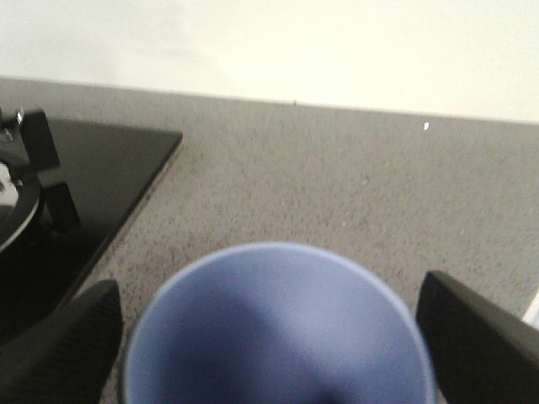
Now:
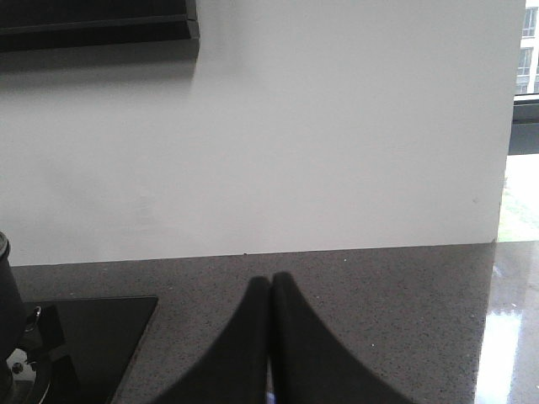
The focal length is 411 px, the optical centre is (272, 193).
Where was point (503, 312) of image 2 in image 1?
out of view
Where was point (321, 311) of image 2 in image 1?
[391, 181]
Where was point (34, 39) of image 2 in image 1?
out of view
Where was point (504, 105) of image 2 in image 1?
out of view
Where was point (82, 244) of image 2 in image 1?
[94, 59]
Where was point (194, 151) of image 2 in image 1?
out of view
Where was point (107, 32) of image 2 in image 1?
out of view
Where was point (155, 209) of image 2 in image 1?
[187, 22]
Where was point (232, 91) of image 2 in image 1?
out of view
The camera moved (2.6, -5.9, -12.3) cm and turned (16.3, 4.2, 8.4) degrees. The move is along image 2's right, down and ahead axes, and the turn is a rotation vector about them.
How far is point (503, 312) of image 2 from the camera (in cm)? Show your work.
Same point in image 1: out of view, so can't triangulate
Depth ≈ 46.2 cm
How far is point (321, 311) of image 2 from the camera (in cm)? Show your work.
Same point in image 1: (391, 181)
Lens distortion: small
Without the rotation = (391, 181) rotated by (-16.3, -4.2, -8.4) degrees = (367, 283)
Shift in x = 367 - 321 = 46 px
Pixels from centre = 367 - 272 = 95 px
Depth = (focal length × move right - pixels from centre × move ahead) / shift = (411 × 2.6 - 95 × (-12.3)) / 46 = (1068.6 - (-1168.5)) / 46 = 2237.1 / 46 = 48.6 cm
